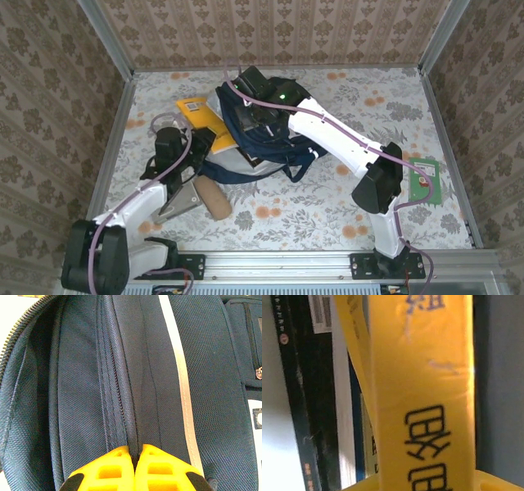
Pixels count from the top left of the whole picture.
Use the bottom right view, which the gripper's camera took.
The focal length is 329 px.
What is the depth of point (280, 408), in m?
0.206
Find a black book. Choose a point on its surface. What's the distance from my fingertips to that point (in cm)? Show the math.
Where the fingertips would meet: pixel (435, 485), depth ≈ 9.4 cm
Black book: pixel (308, 383), depth ≈ 18.6 cm
Forward = object depth − fingertip depth = 18.6 − 9.4 = 9.2 cm
Right of the fingertips ≈ -7.0 cm
Down from the fingertips ≈ -2.4 cm
Distance = √(forward² + right² + down²) = √(9.2² + (-7.0)² + (-2.4)²) = 11.8 cm
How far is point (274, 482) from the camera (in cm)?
20.3
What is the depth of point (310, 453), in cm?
19.1
